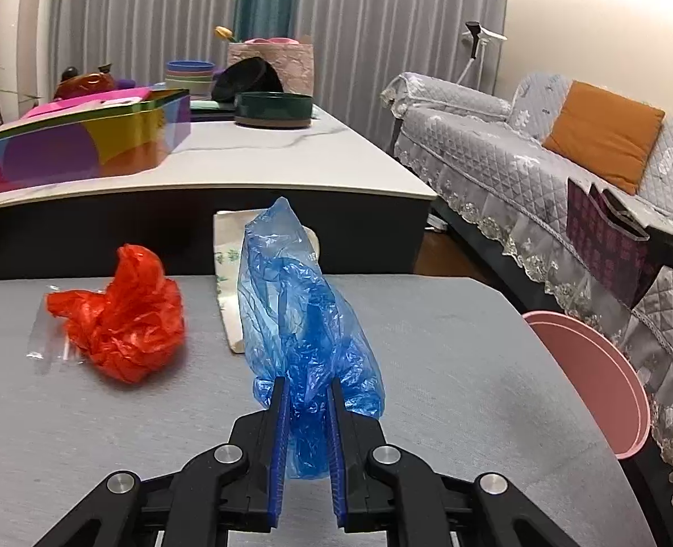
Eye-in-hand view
> what is distance of the surface at <419, 412> to the camera
(in cm) Round it.
24 centimetres
> Length of the straight line joining the surface at <334, 133> and the surface at <419, 412>? (in cm) Round it.
49 centimetres
> How far off is the surface at <200, 116> from whoever took this picture? (in cm) Round it.
60 centimetres
> How far back from the lens is the surface at <267, 17>? (in cm) Round it.
154 centimetres
> Could you tell me how far apart the surface at <267, 17> and the surface at <200, 116> really are? (in cm) Round it.
147 centimetres
> what depth is the surface at <334, 133> at
(in cm) Round it.
58 centimetres
